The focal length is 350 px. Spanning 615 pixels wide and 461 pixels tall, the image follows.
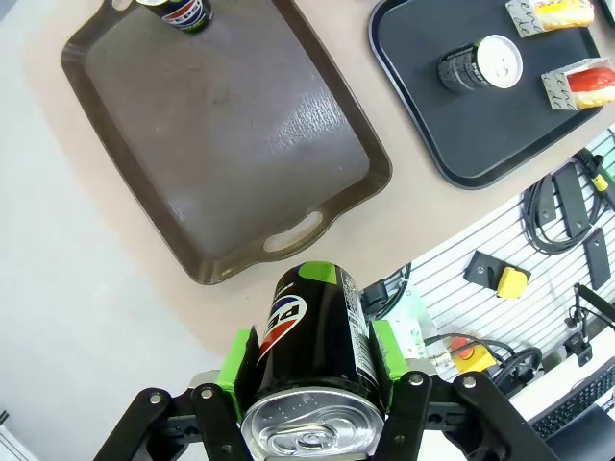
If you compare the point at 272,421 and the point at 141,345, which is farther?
the point at 141,345

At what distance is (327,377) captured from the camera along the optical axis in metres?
0.117

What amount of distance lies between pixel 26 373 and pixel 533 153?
1.050 meters

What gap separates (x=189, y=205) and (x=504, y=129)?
42.0 centimetres

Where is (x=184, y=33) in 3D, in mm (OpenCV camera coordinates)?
(-149, -245, 355)

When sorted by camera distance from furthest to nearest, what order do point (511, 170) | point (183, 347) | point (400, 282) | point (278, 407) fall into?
point (400, 282)
point (183, 347)
point (511, 170)
point (278, 407)

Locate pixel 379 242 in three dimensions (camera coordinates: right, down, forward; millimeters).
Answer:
(93, 10, 443)

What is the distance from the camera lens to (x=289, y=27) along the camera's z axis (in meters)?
0.356

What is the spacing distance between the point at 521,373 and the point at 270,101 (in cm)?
79.2

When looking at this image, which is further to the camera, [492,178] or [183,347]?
[183,347]

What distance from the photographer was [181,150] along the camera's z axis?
0.404 meters

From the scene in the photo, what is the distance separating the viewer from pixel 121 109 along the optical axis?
0.385 m

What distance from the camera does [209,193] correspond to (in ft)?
1.384

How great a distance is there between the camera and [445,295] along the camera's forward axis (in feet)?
2.083

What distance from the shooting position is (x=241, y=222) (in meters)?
0.434

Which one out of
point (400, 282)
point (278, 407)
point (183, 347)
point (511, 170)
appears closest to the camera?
point (278, 407)

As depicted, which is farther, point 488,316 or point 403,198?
point 488,316

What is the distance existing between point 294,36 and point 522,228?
53.8 cm

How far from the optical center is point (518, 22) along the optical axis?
0.334 m

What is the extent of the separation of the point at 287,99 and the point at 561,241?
621 millimetres

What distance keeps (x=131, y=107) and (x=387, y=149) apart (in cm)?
32.7

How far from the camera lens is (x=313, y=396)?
0.112 meters

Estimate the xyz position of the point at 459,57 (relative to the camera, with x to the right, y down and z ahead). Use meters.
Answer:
(0.155, -0.181, 0.299)
